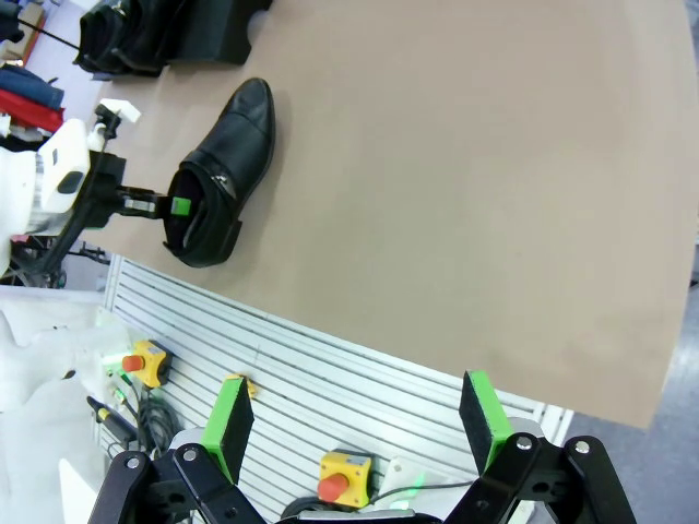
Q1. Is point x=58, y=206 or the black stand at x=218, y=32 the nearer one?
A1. point x=58, y=206

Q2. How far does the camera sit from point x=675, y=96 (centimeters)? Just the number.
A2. 33.9

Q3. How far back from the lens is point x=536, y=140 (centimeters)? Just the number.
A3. 41.3

